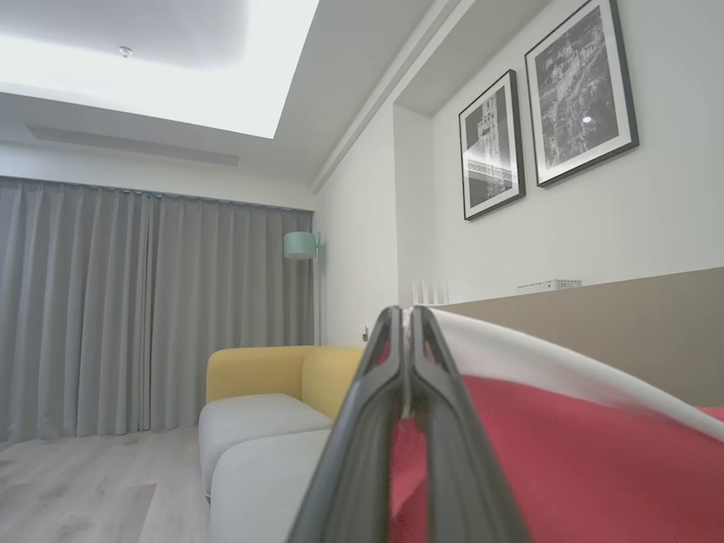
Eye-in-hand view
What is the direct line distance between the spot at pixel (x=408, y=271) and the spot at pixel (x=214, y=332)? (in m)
2.23 m
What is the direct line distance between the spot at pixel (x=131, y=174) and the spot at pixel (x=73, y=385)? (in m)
1.86 m
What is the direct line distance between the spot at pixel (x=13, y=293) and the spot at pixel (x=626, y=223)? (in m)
4.19 m
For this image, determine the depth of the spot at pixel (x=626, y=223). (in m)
Looks like 1.17 m.
